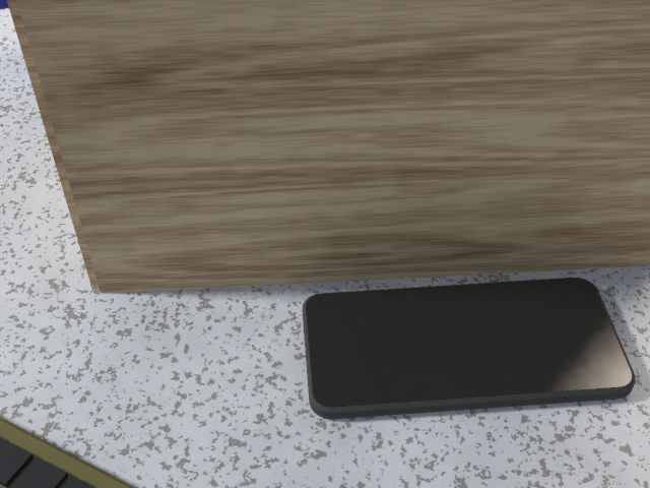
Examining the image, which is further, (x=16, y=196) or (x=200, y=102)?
(x=16, y=196)

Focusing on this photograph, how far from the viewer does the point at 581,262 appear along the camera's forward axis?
0.445 meters

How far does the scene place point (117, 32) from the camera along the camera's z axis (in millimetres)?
335

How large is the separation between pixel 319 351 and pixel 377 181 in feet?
0.283

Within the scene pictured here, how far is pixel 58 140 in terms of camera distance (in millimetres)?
370

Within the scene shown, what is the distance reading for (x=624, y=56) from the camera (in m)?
0.357

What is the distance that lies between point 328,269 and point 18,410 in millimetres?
166

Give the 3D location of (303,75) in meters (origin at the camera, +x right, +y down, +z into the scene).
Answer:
(-0.009, -0.072, 0.354)

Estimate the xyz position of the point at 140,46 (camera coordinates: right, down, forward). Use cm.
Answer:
(-7.6, -8.1, 34.0)

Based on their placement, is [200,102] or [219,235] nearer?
[200,102]

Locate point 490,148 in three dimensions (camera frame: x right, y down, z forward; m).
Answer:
(0.077, -0.044, 0.388)

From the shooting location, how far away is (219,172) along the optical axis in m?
0.388

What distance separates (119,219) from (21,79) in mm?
243

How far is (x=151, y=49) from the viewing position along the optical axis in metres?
0.341

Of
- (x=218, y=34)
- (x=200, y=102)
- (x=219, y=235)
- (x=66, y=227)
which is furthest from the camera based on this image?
(x=66, y=227)

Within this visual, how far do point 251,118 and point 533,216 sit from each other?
0.503 ft

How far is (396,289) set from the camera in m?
0.428

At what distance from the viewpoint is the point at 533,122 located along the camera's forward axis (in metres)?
0.379

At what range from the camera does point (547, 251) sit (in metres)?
0.437

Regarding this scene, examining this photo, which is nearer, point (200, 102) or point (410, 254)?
point (200, 102)

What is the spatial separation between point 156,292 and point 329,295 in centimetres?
9.3

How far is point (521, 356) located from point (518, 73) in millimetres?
133

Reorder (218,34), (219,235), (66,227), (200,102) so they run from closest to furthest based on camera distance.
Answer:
(218,34) < (200,102) < (219,235) < (66,227)
